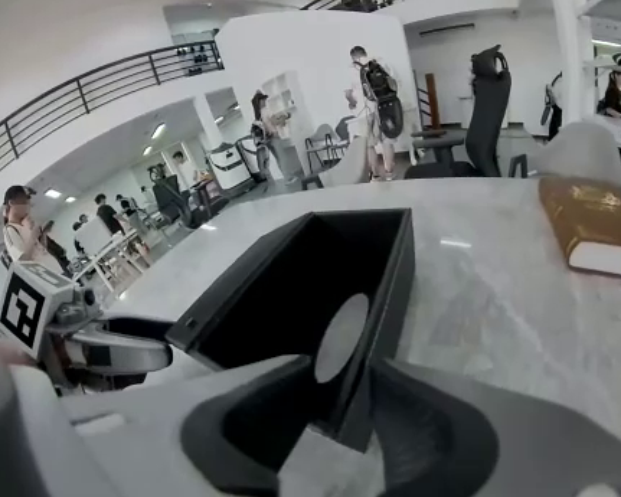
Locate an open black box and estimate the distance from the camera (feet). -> column 298, row 281, 0.8 ft
